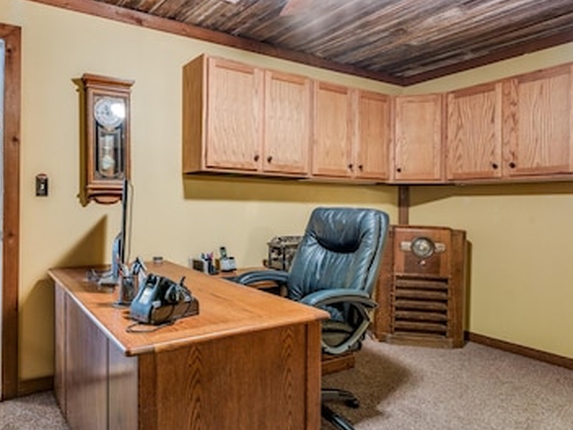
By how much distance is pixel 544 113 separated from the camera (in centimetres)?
336

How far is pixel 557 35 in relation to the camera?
3.48m

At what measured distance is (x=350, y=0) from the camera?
8.92 ft

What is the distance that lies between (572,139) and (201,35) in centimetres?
261

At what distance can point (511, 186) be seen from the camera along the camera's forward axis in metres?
3.85

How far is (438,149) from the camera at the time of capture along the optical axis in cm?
394

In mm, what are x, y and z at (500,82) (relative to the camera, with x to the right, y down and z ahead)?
(1563, -1008, 3572)

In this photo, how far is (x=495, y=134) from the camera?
3612 mm

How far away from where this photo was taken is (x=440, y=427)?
2.41 metres

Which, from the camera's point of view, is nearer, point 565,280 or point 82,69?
point 82,69

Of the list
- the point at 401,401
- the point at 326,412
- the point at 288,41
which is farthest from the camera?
the point at 288,41

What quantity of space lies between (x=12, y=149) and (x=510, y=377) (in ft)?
11.5

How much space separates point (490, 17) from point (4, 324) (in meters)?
3.62

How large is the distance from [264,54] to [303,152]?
0.85m

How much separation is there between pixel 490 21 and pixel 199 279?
2.63 m

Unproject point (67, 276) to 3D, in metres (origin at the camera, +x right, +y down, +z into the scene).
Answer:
(-1.19, 0.33, 2.17)

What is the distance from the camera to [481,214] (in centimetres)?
405

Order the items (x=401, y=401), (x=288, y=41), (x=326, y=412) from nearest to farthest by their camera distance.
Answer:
(x=326, y=412)
(x=401, y=401)
(x=288, y=41)

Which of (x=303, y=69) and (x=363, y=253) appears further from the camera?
(x=303, y=69)

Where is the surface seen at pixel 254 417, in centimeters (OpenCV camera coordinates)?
(-12, 67, 144)

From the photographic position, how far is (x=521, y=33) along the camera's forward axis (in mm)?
3425

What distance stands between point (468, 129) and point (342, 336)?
7.52 ft
